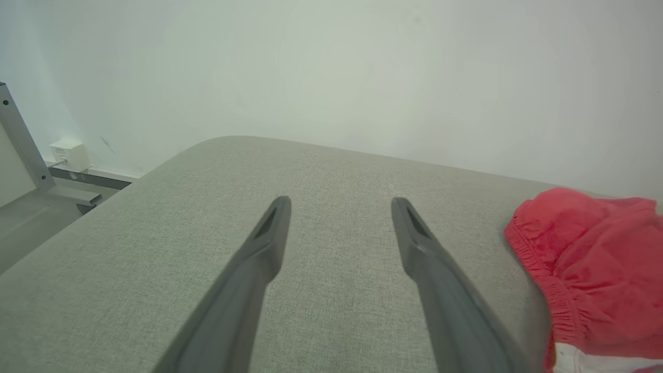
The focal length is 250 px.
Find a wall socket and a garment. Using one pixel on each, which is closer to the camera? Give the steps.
Wall socket: pixel (70, 154), depth: about 77.1 cm
Garment: pixel (595, 274), depth: about 19.0 cm
Depths: 19.0 < 77.1
Closer: garment
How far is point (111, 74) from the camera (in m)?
0.657
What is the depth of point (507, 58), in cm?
52.6
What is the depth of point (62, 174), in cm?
81.4
